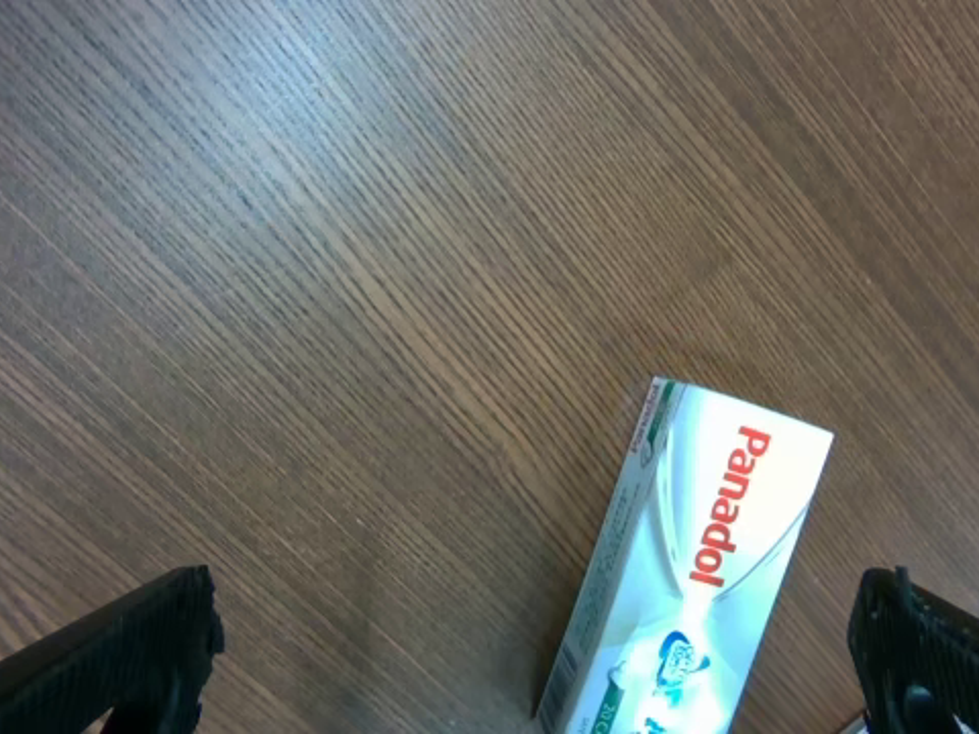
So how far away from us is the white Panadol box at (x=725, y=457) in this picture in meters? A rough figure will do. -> 0.19
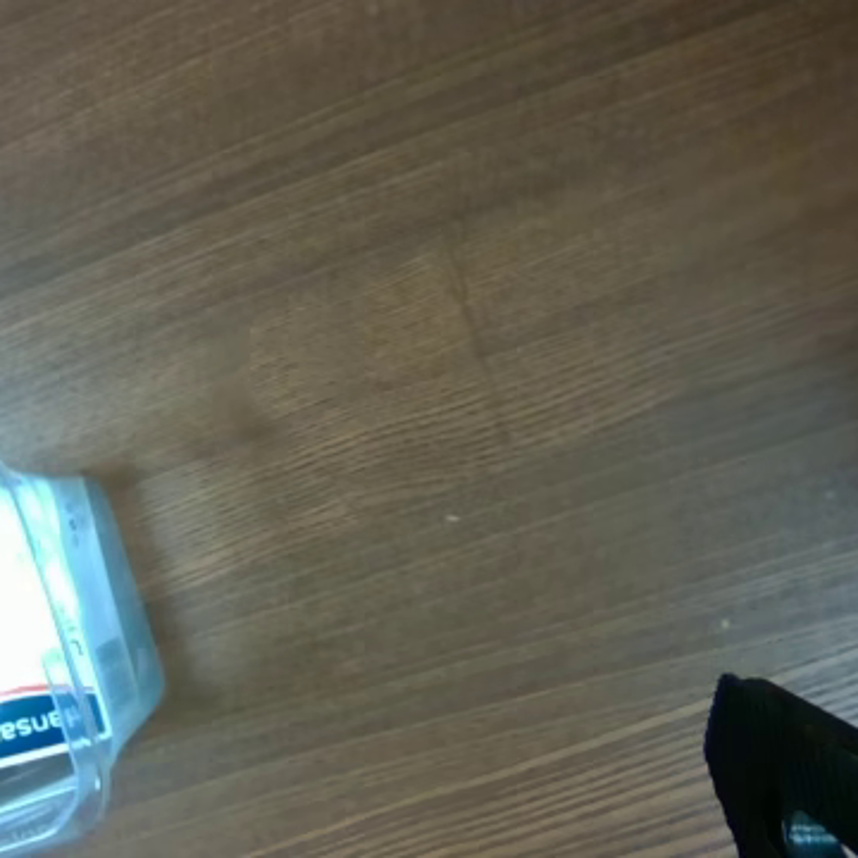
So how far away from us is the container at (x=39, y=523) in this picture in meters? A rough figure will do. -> 0.31
